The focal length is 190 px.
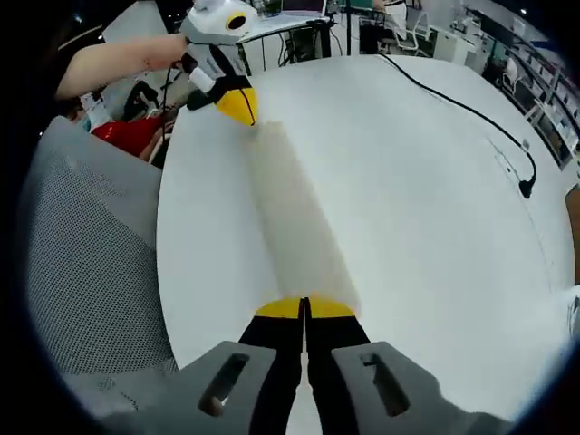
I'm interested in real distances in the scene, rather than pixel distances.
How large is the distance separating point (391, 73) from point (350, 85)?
0.15 meters

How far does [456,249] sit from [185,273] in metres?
0.31

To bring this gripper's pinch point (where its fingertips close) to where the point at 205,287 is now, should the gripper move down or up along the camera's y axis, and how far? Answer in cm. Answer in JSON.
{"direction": "down", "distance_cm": 2.6}

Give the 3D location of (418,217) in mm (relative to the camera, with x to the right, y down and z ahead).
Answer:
(129, 6, 181)

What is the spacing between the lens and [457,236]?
0.535 ft

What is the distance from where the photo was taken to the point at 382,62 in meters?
0.37

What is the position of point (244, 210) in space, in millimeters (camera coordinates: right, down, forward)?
(-63, -2, 212)

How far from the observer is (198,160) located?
26.7cm

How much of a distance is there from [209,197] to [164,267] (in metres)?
0.11

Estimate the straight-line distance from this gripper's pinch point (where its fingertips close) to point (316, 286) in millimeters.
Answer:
41

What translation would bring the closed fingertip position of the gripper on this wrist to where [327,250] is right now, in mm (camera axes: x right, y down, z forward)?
(16, -19, 53)

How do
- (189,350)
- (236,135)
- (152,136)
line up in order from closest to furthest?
1. (189,350)
2. (236,135)
3. (152,136)

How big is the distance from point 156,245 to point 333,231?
25.5cm

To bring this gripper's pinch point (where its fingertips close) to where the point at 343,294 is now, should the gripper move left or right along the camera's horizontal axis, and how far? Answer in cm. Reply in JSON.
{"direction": "right", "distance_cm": 2.8}

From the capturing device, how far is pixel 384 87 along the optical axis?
30.2 centimetres

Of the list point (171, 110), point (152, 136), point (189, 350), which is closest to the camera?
point (189, 350)

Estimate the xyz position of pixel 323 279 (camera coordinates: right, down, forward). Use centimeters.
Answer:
(2.2, 6.2, 16.8)

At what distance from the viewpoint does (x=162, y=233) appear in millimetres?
216

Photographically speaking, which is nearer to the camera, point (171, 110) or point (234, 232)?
point (234, 232)

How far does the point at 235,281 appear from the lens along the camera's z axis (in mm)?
177

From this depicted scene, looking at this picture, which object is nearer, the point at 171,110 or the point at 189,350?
the point at 189,350

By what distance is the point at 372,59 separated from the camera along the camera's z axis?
38.4 centimetres

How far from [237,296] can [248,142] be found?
0.21m

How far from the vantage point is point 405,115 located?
25.6cm

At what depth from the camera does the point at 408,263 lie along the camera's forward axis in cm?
16.2

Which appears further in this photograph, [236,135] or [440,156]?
[236,135]

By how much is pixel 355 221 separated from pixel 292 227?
0.07 metres
